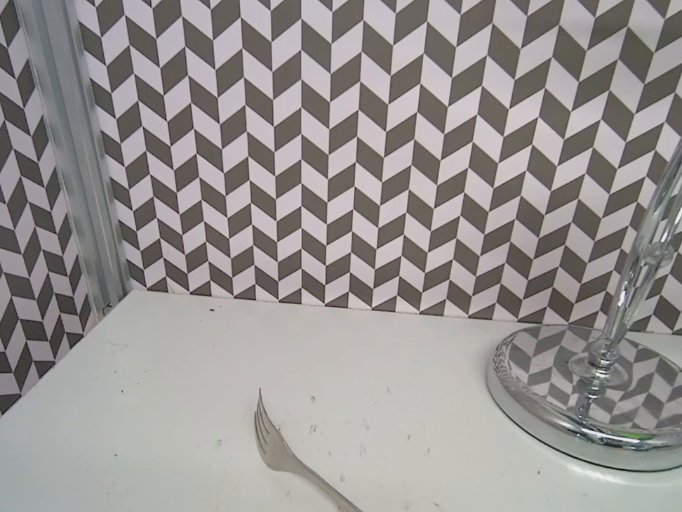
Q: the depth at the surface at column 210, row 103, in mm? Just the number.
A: 440
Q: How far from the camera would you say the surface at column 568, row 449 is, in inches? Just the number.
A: 11.6
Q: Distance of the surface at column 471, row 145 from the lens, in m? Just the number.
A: 0.430
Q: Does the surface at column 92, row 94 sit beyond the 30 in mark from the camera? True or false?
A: False.
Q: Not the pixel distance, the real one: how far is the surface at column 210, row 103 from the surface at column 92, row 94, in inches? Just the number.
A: 4.6
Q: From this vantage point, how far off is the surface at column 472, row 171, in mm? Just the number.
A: 434
